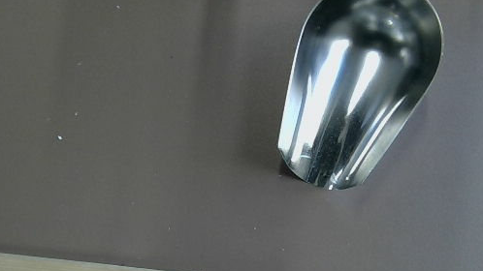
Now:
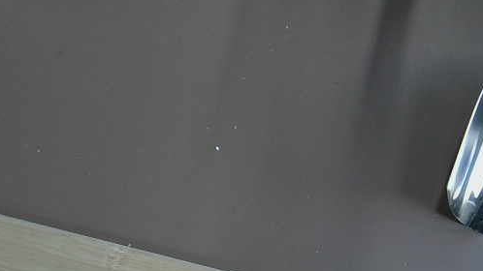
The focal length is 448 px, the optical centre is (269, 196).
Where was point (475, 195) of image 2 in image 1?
[308, 148]
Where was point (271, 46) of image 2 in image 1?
[103, 28]
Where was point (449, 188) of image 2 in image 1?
[280, 145]
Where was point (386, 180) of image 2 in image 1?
[229, 147]
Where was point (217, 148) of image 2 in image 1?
[60, 137]
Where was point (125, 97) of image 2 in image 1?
out of view
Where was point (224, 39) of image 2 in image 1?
[56, 26]
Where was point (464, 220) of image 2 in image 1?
[303, 176]
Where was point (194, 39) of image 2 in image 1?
[26, 29]
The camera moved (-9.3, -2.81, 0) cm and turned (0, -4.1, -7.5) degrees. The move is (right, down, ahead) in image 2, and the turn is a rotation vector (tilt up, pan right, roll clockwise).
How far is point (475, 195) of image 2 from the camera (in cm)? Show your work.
Same point in image 1: (308, 148)
Lens distortion: small
Without the rotation = (308, 148) rotated by (0, 4.1, 7.5) degrees = (346, 155)
Parallax in x = 346 - 475 = -129 px
Pixels from centre = 346 - 269 = 77 px
Depth = (focal length · move right - pixels from centre · move ahead) / parallax = (448 · (-9.3) - 77 · 0) / (-129) = (-4166.4 - 0) / (-129) = -4166.4 / (-129) = 32.3 cm
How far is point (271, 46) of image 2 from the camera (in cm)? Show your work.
Same point in image 1: (103, 28)
Lens distortion: small
Without the rotation = (103, 28) rotated by (0, 4.1, 7.5) degrees = (161, 14)
Parallax in x = 161 - 271 = -110 px
Pixels from centre = 161 - 269 = -108 px
Depth = (focal length · move right - pixels from centre · move ahead) / parallax = (448 · (-9.3) - (-108) · 0) / (-110) = (-4166.4 - 0) / (-110) = -4166.4 / (-110) = 37.9 cm
